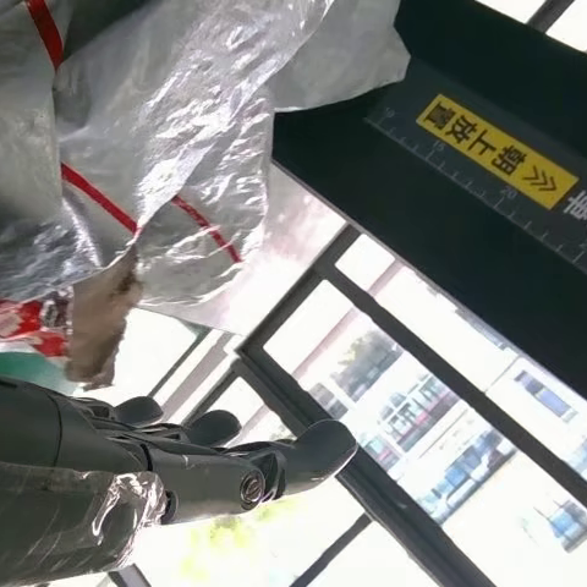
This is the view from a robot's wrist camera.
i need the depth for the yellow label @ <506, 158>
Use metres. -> Close to 0.276 m.
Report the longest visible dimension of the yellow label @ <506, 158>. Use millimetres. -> That's around 86 mm.
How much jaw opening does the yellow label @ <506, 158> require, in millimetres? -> It's about 21 mm across.
